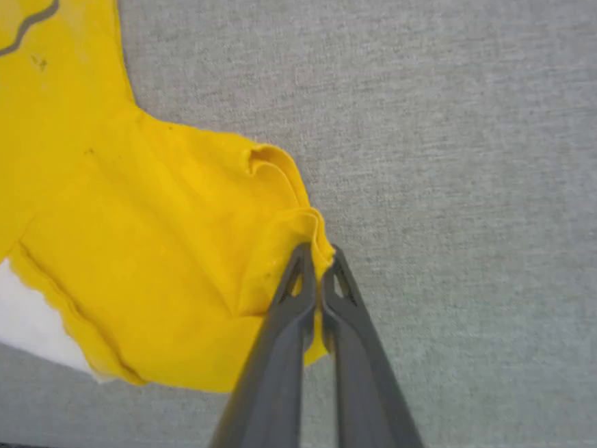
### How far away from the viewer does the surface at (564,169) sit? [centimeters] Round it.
12 centimeters

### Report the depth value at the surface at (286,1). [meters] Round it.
0.13 meters

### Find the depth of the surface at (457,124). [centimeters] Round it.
13 centimeters

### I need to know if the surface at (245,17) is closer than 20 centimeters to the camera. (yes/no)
Yes

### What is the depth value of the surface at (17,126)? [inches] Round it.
6 inches

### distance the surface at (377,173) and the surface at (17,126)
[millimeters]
172 millimeters

